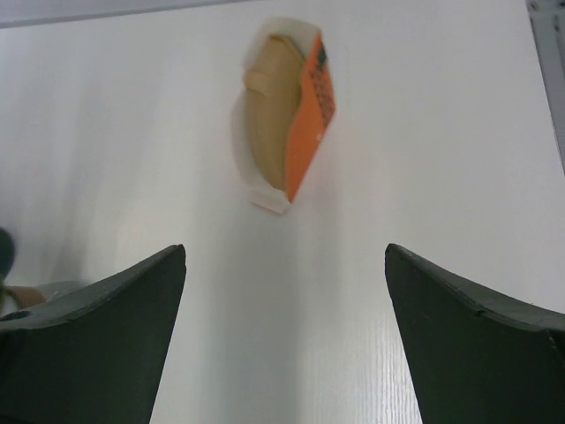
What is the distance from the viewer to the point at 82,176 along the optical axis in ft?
1.445

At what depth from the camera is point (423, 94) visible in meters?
0.407

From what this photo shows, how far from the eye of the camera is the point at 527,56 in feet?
1.316

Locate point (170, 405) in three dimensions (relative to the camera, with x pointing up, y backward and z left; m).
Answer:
(-0.195, -0.350, 0.119)

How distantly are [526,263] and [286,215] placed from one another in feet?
0.819

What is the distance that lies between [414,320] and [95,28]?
0.601 m

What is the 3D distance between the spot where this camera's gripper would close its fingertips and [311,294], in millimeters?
225

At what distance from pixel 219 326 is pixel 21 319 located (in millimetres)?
306

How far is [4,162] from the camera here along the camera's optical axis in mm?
463

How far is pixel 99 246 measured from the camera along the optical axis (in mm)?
410

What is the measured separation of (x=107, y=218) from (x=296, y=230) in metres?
0.232

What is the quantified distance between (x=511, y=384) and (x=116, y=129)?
0.492m

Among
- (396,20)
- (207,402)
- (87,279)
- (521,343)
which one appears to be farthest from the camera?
(396,20)

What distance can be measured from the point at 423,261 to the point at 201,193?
1.079 feet

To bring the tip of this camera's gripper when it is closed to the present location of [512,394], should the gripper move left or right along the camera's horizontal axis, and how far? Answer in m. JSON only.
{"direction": "right", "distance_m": 0.046}

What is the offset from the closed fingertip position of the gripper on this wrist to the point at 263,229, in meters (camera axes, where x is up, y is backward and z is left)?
(0.000, -0.239, 0.025)

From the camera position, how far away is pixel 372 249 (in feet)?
1.200

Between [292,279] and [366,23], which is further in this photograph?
[366,23]

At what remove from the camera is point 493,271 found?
34.3 centimetres

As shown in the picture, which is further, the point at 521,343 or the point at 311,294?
the point at 311,294

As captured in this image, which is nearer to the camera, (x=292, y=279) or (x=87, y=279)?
(x=292, y=279)

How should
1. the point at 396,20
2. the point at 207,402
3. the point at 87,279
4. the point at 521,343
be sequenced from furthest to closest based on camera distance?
1. the point at 396,20
2. the point at 87,279
3. the point at 207,402
4. the point at 521,343

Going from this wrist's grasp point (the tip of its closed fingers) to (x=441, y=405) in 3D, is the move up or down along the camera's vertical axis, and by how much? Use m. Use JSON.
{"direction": "down", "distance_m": 0.037}

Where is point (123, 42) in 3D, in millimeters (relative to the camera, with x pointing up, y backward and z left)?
(248, -495, 237)

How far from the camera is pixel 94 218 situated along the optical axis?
42.1cm

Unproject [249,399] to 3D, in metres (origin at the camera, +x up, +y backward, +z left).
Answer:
(-0.185, -0.342, 0.037)

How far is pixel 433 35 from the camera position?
42.7cm
